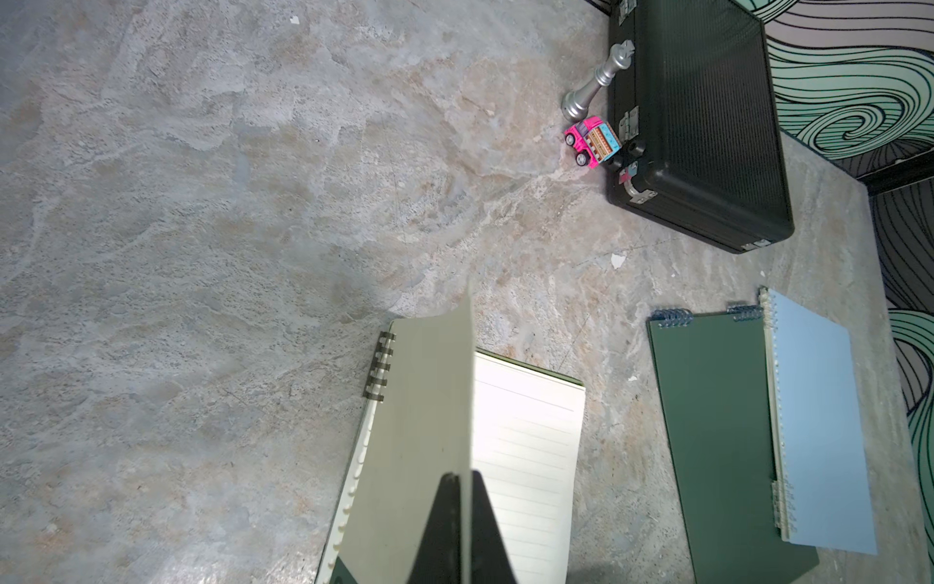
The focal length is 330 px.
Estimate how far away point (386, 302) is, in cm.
25.0
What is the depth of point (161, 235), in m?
0.210
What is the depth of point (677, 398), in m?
0.332
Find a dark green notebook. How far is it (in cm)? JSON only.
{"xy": [708, 351], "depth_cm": 35.9}
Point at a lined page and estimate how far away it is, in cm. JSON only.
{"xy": [527, 406], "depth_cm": 27.4}
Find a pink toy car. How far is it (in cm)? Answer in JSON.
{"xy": [591, 136], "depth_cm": 32.3}
